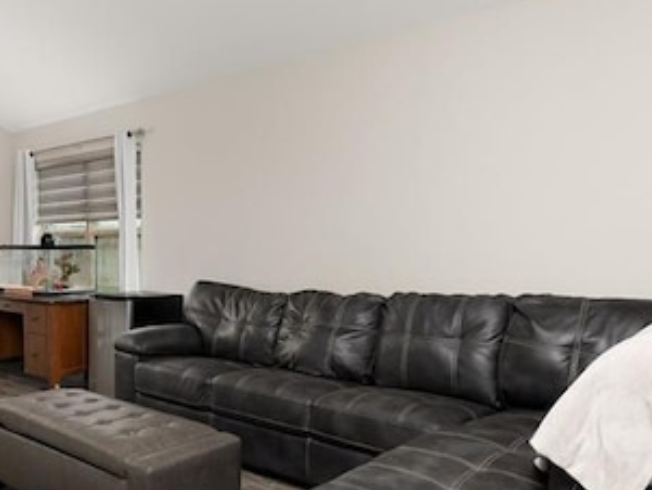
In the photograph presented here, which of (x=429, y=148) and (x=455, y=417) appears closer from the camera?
(x=455, y=417)

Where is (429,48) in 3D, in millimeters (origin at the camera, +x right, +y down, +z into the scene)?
(548, -1107, 3572)

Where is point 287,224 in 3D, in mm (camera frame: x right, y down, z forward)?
(-298, -137, 4084)

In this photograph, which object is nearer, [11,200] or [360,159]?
[360,159]

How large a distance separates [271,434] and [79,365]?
7.84ft

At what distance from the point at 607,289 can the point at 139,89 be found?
12.0ft

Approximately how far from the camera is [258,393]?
2924 mm

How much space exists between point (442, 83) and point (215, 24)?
153 cm

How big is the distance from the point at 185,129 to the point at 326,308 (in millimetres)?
2090

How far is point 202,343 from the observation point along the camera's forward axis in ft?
12.6

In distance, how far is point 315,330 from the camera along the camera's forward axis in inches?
133

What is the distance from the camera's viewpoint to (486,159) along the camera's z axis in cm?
340

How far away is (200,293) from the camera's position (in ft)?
13.2

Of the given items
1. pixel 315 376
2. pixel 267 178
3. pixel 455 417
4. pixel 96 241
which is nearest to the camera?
pixel 455 417

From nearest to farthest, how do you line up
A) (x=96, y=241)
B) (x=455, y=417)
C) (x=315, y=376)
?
(x=455, y=417), (x=315, y=376), (x=96, y=241)

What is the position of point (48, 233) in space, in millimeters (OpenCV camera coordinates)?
(-2886, -128, 5721)

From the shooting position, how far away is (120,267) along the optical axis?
495 cm

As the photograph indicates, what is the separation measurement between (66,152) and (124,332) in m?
2.43

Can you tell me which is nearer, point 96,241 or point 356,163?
point 356,163

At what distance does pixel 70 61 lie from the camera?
4.62m

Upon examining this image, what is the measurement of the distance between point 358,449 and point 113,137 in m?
3.69

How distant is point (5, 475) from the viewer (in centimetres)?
239

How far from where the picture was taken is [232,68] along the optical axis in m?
4.30
